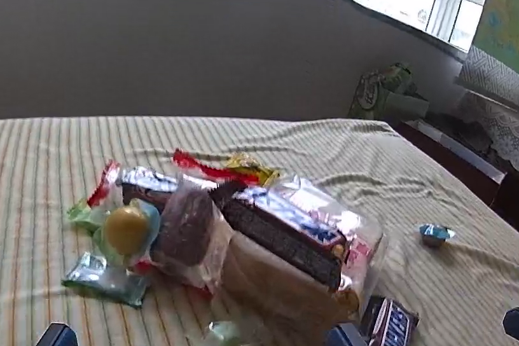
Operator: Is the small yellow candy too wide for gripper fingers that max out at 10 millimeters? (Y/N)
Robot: Y
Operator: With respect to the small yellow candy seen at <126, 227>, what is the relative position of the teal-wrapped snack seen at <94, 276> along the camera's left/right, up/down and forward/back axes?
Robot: 18 millimeters to the left, then 27 millimeters down, then 1 millimeter back
